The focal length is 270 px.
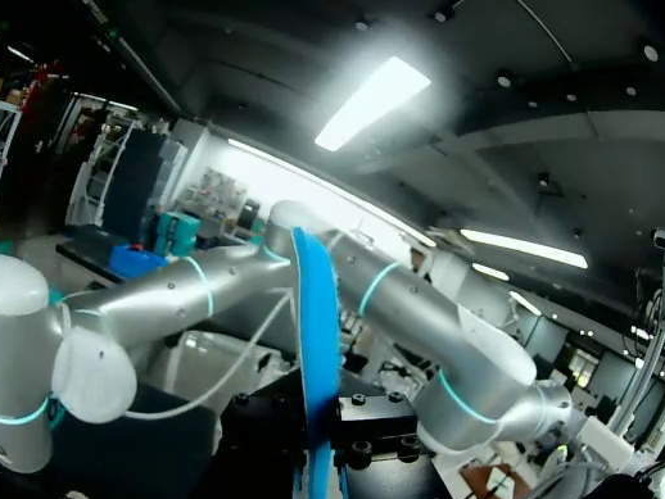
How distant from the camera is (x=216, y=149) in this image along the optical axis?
4828 millimetres

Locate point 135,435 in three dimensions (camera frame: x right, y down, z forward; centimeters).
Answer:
(-44.8, 41.5, 38.4)

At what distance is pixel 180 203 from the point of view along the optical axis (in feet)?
14.92

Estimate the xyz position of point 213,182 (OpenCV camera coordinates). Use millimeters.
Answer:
(-2232, -1312, 4723)

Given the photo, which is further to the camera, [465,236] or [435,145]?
[465,236]

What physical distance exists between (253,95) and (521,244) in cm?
499.7

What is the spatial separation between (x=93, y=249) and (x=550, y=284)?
6.72m

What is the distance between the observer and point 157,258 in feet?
4.19

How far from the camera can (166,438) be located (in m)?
0.44

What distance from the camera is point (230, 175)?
191.89 inches

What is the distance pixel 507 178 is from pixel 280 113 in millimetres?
3811

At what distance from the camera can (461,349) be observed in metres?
0.29

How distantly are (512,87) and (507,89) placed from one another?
0.07 meters

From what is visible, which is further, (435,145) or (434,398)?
(435,145)

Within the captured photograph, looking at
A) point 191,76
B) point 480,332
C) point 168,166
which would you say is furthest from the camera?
point 191,76

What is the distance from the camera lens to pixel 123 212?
4.550 ft

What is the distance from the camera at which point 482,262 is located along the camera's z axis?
5298 millimetres

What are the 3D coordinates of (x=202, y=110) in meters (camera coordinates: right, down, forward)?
(-2.625, -2.948, 4.638)

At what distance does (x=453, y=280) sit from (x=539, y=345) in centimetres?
245.8

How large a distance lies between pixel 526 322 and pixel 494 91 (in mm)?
4991

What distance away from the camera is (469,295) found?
507.7 centimetres

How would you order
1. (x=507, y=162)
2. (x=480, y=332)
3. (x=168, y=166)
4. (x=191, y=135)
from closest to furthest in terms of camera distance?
(x=480, y=332)
(x=168, y=166)
(x=507, y=162)
(x=191, y=135)

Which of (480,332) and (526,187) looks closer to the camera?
(480,332)
